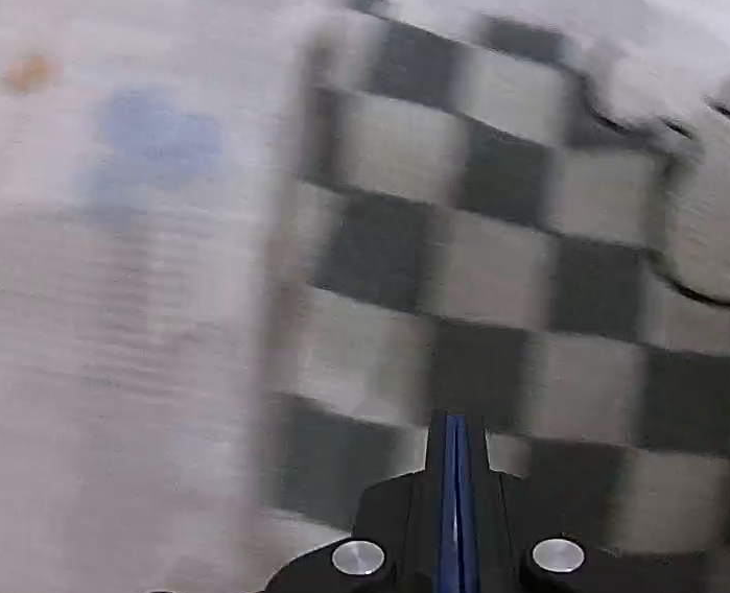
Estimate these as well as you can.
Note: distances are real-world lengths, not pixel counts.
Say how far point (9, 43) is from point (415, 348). Straight line: 33.7 cm.
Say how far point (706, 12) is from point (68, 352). Straight line: 45.4 cm.
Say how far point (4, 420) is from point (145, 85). Straight line: 20.8 cm.
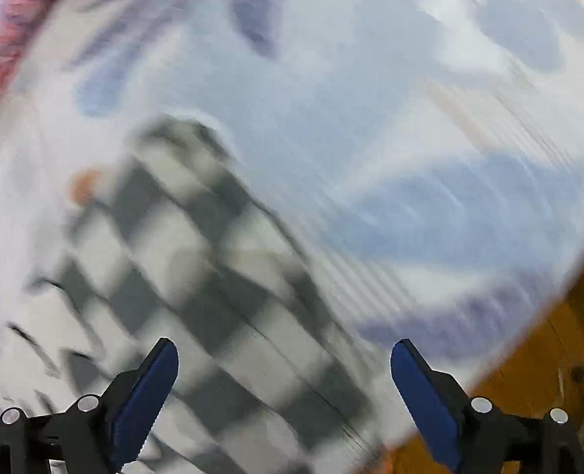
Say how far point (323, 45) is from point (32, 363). Straight line: 40.2 cm.
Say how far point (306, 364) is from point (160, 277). Straight line: 11.3 cm.
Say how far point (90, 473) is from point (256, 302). Straight line: 15.3 cm.
